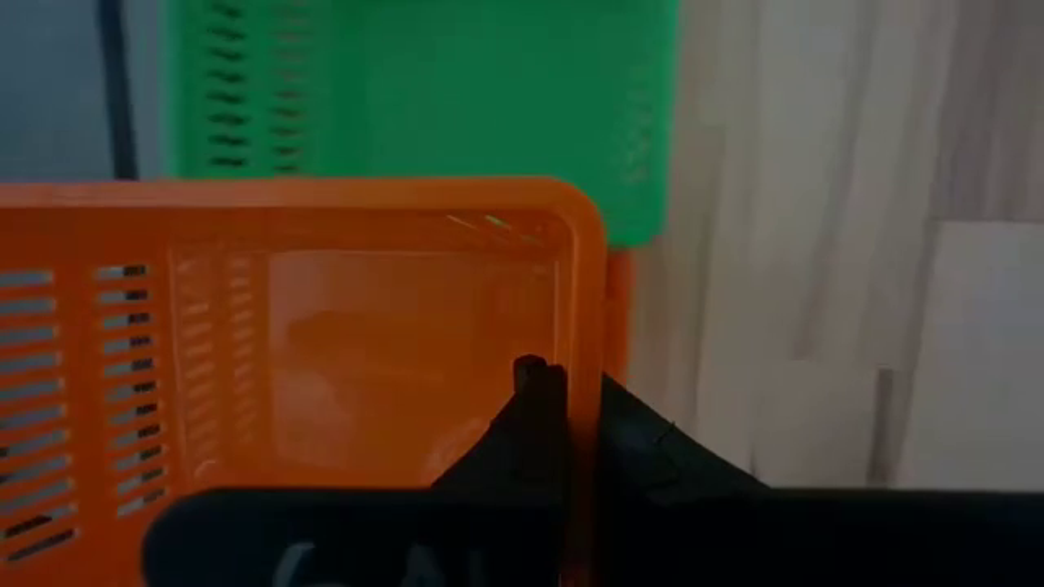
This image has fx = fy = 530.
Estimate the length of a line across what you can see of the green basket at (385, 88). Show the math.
True size ~ 15.8 cm
Edge pixels: (172, 123), (669, 123)
Size in the image = 669 - 172 = 497 px
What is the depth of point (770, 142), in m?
0.164
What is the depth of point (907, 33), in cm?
15.3
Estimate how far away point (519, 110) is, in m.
0.181
